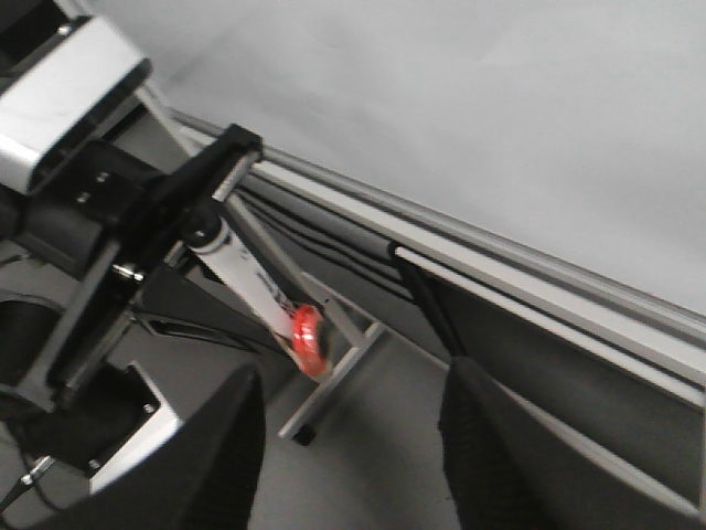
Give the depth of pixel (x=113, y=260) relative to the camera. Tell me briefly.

The camera is separated from pixel (x=113, y=260) by 0.223 metres.

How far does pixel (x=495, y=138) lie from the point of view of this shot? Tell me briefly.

The distance from the camera to pixel (x=495, y=138) is 0.297 metres.

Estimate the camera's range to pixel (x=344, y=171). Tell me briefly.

Measured from the camera, pixel (x=344, y=171) is 0.488 metres away.

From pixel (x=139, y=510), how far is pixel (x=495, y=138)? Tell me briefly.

The actual distance between pixel (x=139, y=510) and pixel (x=495, y=138) is close to 0.270 metres.

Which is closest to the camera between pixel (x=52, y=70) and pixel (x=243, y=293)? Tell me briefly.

Between pixel (x=243, y=293) and pixel (x=52, y=70), the nearer to the camera turns out to be pixel (x=52, y=70).

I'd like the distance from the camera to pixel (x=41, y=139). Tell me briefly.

Along the camera's viewing axis, pixel (x=41, y=139) is 0.172 metres out.

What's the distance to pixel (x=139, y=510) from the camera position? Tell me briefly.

In this image, the depth of pixel (x=139, y=510) is roughly 0.064 metres.

